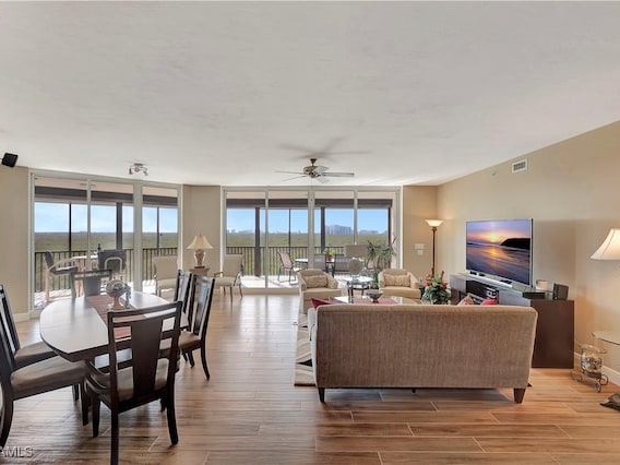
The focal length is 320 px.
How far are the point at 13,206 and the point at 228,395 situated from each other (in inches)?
193

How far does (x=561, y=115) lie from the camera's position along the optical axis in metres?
2.86

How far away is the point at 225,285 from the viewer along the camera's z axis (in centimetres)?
649

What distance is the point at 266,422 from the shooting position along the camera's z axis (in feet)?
7.99

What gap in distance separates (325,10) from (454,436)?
9.23 ft

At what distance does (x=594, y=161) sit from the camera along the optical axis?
3284mm

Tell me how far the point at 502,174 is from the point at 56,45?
17.2ft

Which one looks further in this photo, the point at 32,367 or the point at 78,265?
the point at 78,265

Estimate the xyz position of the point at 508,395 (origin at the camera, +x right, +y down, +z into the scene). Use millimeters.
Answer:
(1761, 1452, 2870)

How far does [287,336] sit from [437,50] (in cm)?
366

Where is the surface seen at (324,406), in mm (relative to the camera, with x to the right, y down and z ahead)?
(120, 1449, 2666)

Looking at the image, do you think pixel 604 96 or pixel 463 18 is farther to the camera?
pixel 604 96

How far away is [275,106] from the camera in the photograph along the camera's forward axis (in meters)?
2.64

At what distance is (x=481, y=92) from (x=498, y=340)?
6.45 ft

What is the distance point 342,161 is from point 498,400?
3.33 metres

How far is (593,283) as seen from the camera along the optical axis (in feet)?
10.8

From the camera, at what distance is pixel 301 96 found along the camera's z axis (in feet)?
8.03

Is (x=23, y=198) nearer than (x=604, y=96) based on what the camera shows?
No

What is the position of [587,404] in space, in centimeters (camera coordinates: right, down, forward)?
(235, 146, 274)

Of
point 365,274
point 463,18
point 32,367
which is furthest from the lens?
point 365,274

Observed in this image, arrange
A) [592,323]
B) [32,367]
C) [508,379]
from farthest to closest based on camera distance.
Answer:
[592,323] > [508,379] > [32,367]

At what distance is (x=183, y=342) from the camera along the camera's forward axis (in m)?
2.90

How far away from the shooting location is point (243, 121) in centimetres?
300
